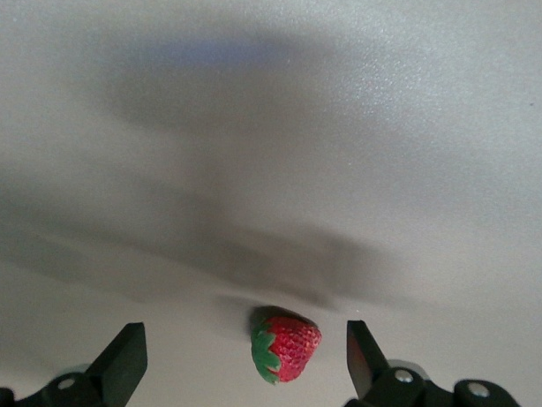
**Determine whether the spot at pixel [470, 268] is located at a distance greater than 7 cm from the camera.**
Yes

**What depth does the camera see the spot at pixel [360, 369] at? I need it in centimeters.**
12.6

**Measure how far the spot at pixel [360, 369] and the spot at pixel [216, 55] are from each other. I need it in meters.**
0.132

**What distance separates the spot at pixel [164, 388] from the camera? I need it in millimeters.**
209

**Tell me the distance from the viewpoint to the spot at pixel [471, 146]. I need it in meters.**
0.142

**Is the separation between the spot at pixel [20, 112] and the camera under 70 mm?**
No

